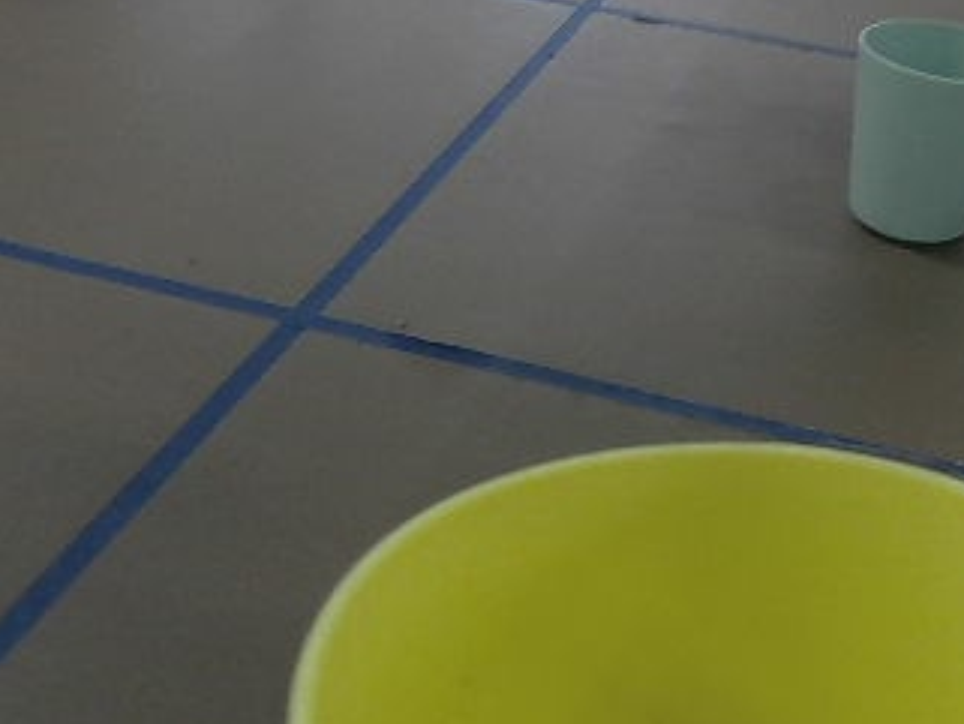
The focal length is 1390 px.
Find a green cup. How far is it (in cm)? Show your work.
Location: (938, 127)
Edges: (912, 245), (952, 23)
Apparent span = sqrt((952 - 912)**2 + (245 - 23)**2) = 226 px
Actual span ~ 10.6 cm
Distance = focal length * actual span / apparent span = 1390 * 10.6 / 226 = 65.2 cm
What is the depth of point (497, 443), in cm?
48.1
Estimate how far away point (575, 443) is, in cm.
48.6
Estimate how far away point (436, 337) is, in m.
0.533
